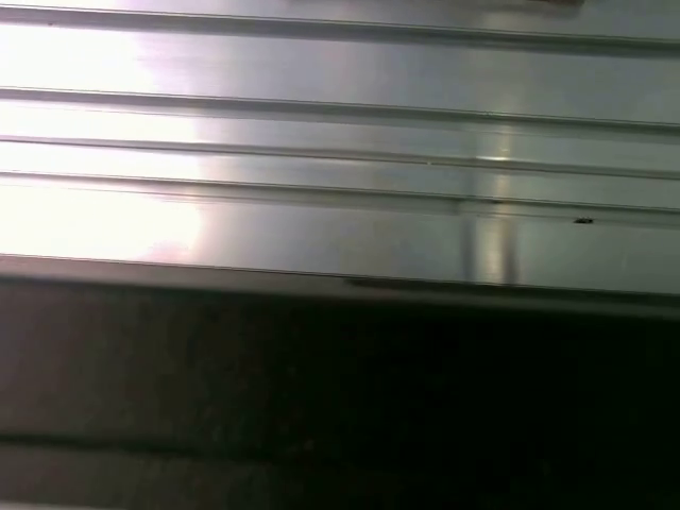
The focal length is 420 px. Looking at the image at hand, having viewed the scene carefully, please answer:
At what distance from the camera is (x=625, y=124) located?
0.20m

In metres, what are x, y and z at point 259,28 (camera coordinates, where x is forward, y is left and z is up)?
(0.199, 0.037, 0.110)

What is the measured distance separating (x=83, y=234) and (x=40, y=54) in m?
0.09

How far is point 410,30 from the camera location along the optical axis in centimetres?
19.8

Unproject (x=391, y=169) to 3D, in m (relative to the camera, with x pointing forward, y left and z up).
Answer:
(0.203, -0.026, 0.043)

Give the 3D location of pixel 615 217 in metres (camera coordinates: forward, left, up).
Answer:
(0.202, -0.134, 0.020)

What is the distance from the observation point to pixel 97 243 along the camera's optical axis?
0.20 metres

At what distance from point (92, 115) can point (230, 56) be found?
0.239 ft

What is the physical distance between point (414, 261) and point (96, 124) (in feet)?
0.55

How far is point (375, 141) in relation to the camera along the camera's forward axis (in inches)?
7.93

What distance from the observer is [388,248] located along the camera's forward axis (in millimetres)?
203

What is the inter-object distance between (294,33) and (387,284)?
12.7 cm

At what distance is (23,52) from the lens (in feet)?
0.66

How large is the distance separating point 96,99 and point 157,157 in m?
0.04

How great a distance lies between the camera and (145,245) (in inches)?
8.02

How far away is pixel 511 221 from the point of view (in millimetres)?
203

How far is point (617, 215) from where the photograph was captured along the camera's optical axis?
0.663ft

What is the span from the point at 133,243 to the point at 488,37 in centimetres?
19.6
